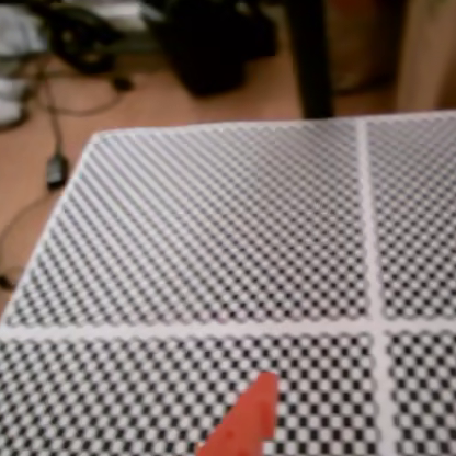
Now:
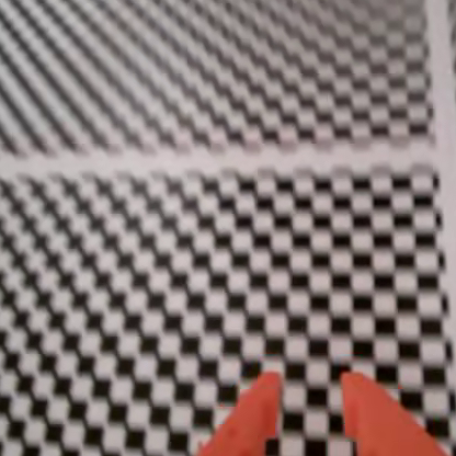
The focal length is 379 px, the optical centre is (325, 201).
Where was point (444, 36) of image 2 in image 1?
[374, 260]
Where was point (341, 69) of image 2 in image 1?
[324, 277]
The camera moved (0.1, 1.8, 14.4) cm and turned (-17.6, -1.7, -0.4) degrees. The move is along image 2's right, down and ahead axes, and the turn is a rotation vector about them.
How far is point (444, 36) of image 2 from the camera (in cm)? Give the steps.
Match in image 1: (374, 260)
Lens distortion: small
Corrected for the turn = (374, 260) rotated by (17.6, 1.7, 0.4) degrees = (386, 143)
Disparity in y = 143 - 36 = 107 px
Pixels from centre = 143 - 201 = -58 px
Depth = (focal length * move down - pixels from centre * move ahead) / disparity = (379 * 1.8 - (-58) * 14.4) / 107 = (682.2 - (-835.2)) / 107 = 1517.4 / 107 = 14.2 cm
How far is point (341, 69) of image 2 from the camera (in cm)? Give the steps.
Match in image 1: (324, 277)
Lens distortion: small
Corrected for the turn = (324, 277) rotated by (17.6, 1.7, 0.4) degrees = (335, 159)
Disparity in y = 159 - 69 = 90 px
Pixels from centre = 159 - 201 = -42 px
Depth = (focal length * move down - pixels from centre * move ahead) / disparity = (379 * 1.8 - (-42) * 14.4) / 90 = (682.2 - (-604.8)) / 90 = 1287 / 90 = 14.3 cm
